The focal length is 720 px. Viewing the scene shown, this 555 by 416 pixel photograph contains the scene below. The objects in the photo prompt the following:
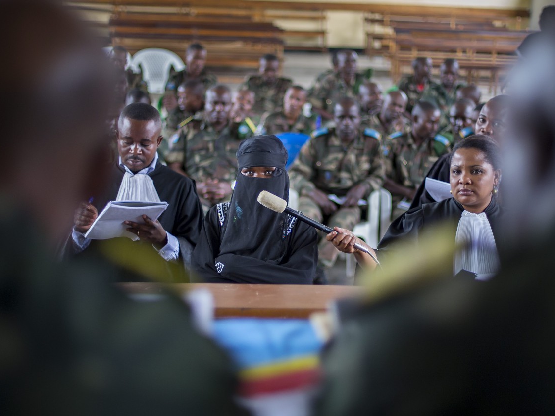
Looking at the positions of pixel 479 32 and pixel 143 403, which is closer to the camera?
pixel 143 403

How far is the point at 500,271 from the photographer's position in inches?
34.0

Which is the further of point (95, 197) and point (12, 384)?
point (95, 197)

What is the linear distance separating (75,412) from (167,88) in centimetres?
785

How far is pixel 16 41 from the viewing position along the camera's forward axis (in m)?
0.88

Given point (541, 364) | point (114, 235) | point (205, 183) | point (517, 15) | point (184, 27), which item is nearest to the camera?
point (541, 364)

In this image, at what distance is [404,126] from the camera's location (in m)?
7.32

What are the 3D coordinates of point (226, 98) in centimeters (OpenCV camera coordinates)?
(-44, -96, 624)

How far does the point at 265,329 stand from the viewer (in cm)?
168

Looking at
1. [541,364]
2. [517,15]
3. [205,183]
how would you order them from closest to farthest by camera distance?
[541,364] < [205,183] < [517,15]

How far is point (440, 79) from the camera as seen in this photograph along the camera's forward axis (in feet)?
31.6

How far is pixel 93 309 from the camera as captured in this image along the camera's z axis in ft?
2.93

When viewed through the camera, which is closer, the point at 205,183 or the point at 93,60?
the point at 93,60

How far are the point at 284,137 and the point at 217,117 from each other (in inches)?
23.9

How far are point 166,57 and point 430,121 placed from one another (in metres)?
5.91

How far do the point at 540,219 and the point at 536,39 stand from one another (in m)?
0.30

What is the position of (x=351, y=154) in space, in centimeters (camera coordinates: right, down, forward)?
(62, -45, 602)

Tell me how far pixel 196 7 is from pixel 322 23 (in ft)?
8.17

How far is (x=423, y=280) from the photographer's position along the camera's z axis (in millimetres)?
941

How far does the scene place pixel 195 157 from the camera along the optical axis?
6179mm

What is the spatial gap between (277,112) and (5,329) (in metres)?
6.81

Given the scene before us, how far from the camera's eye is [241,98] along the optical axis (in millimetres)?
6959

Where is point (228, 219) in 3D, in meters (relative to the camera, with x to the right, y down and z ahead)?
(-0.24, 0.06, 3.51)
